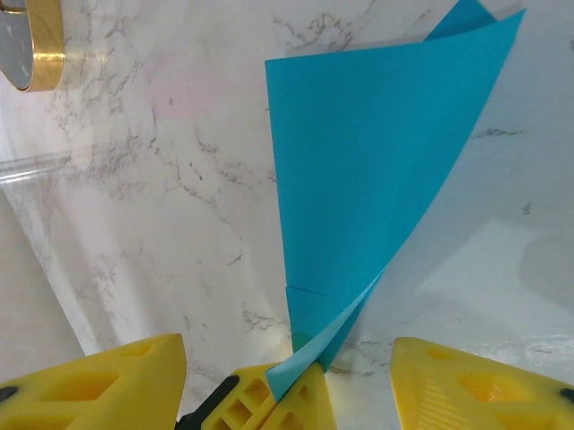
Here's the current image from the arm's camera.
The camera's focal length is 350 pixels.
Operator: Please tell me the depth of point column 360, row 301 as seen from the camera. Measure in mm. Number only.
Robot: 148
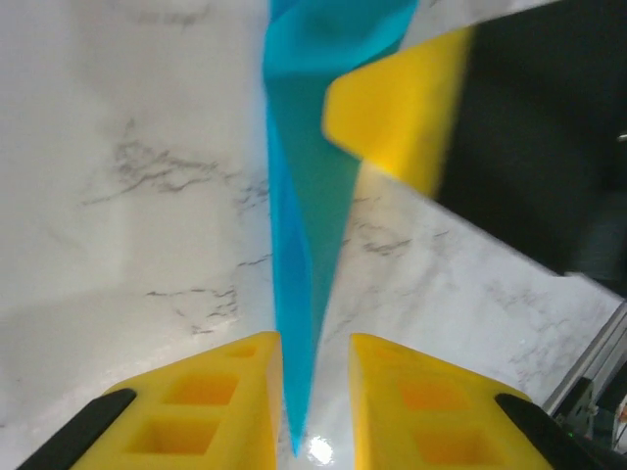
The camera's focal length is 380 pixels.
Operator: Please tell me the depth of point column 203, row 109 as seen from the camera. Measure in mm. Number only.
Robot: 105
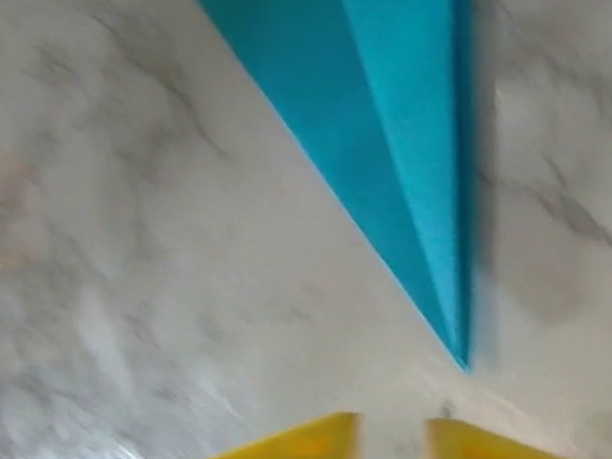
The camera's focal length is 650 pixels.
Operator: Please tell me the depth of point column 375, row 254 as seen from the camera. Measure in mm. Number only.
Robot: 133
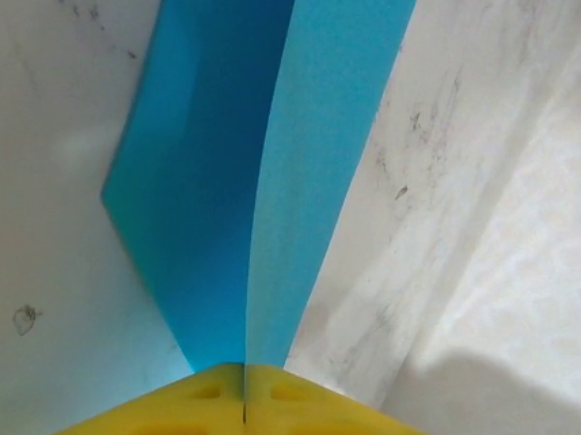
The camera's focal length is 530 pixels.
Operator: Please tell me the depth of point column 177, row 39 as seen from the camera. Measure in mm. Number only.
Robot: 77
